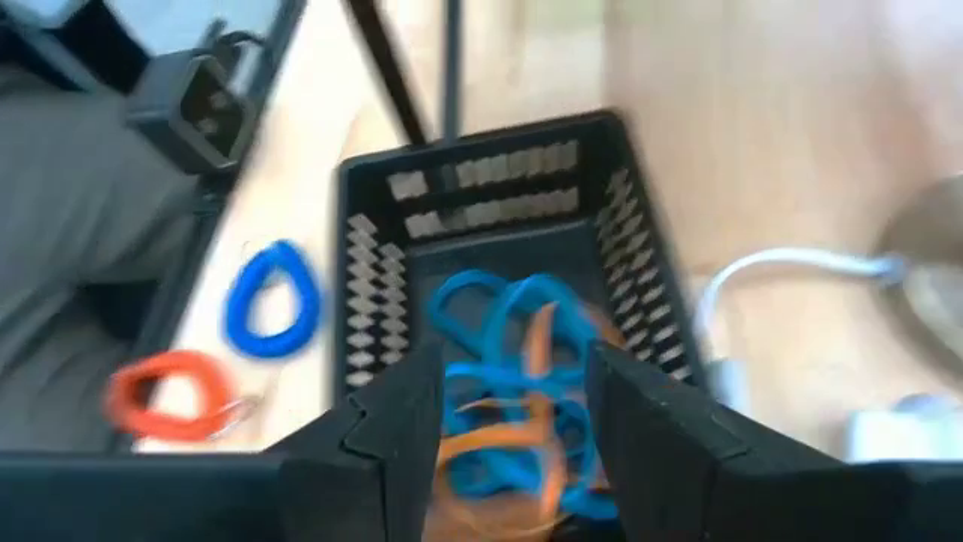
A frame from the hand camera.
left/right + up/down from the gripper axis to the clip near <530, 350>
You'd move 0.9 centimetres to the right and 3.3 centimetres down.
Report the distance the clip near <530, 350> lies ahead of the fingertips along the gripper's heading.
Estimated 6.1 centimetres.
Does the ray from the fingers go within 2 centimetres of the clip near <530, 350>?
Nope
